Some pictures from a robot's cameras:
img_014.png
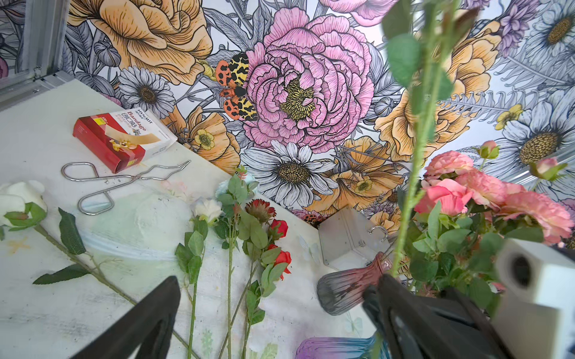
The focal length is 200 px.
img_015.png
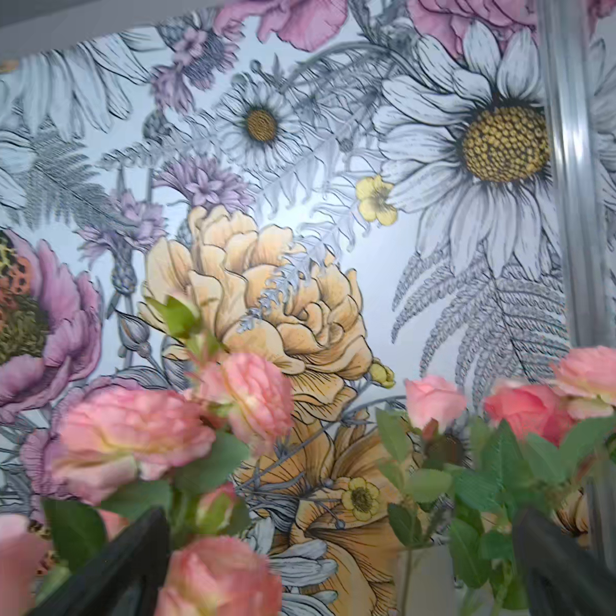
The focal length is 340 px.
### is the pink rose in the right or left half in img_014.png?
Right.

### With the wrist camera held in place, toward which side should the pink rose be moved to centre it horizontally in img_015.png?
Right.

